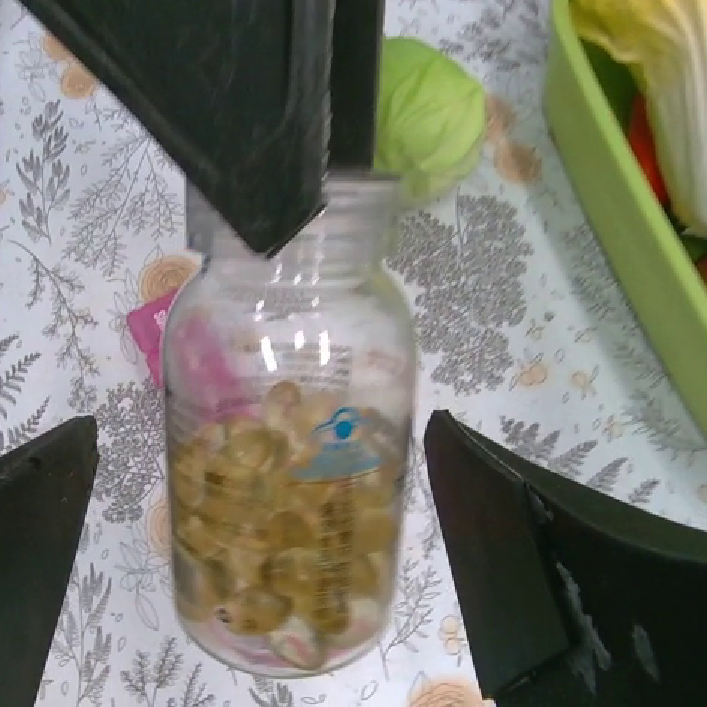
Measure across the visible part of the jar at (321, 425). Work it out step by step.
Actual size: about 4.4 cm
Endpoints: (167, 425), (409, 425)
Size in pixels = 409 - 167 = 242 px
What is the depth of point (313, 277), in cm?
9.5
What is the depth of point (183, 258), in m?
0.376
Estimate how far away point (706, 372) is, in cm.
28.7
